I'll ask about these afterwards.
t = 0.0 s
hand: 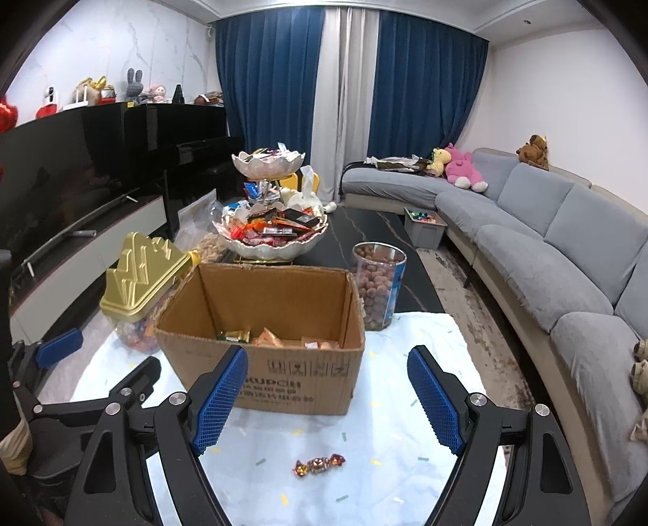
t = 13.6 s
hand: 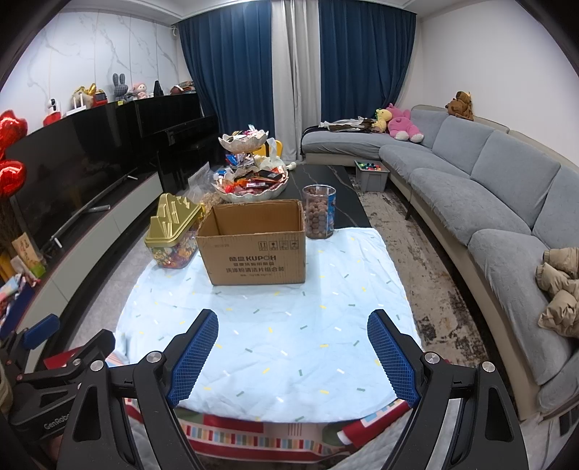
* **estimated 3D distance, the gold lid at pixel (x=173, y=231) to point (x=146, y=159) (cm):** 163.4
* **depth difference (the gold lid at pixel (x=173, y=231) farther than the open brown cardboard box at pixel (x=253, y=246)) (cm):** 8.9
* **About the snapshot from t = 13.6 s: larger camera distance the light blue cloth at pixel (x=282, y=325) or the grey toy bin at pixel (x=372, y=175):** grey toy bin
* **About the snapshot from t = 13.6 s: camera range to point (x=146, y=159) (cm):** 158.1
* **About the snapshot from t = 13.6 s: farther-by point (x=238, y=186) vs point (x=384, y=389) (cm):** 45.6
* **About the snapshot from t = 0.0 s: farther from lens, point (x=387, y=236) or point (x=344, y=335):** point (x=387, y=236)
